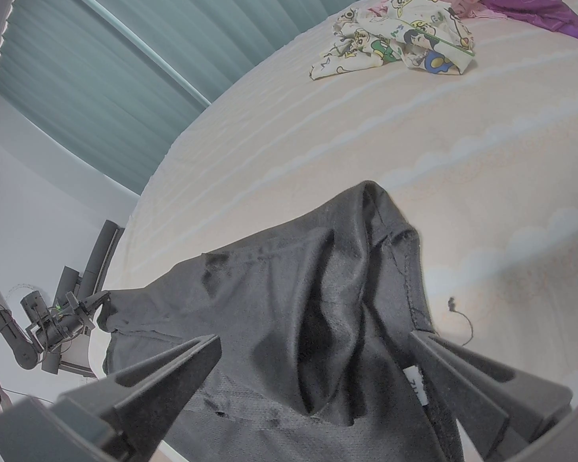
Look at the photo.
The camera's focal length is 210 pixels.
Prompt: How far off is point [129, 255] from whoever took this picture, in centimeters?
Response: ~58.2 centimeters.

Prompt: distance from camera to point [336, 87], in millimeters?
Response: ~251 millimeters.

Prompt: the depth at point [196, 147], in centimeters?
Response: ~61.6 centimeters.

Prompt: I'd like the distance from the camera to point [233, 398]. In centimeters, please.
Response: ~11.6 centimeters.

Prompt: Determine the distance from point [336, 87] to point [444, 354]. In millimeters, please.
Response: ~317 millimeters.

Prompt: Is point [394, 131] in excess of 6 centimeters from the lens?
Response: Yes.

